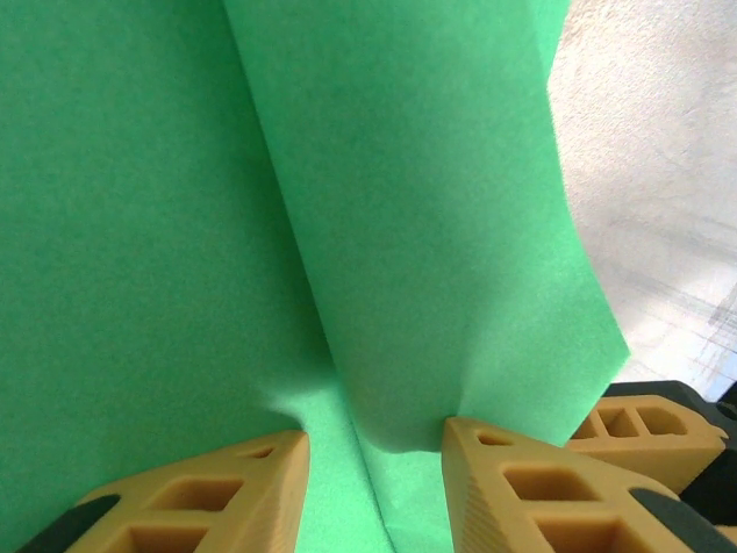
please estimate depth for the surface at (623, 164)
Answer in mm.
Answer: 132mm
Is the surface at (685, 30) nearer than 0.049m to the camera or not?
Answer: No
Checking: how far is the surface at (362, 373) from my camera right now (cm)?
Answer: 8.4cm
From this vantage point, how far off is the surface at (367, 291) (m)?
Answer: 0.075m
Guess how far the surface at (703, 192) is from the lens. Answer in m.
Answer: 0.192m
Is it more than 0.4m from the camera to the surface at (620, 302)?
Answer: No
